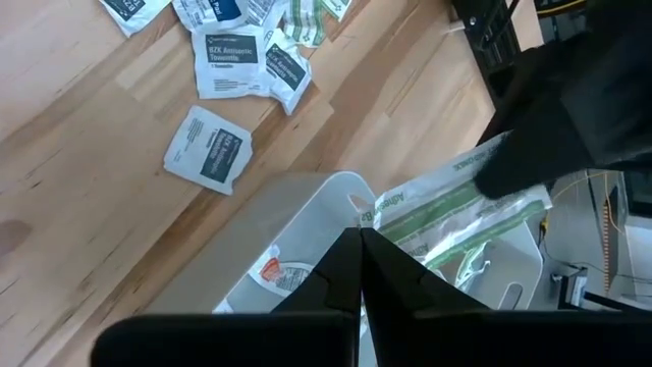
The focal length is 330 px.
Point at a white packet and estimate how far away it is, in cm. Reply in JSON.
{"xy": [209, 153], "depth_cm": 23.8}
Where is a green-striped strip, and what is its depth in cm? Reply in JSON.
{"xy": [535, 207], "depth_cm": 12.5}
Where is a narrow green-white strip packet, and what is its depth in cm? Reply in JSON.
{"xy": [297, 29], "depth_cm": 26.5}
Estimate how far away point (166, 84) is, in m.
0.217
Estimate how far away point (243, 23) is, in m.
0.235
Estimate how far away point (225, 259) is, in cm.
20.6
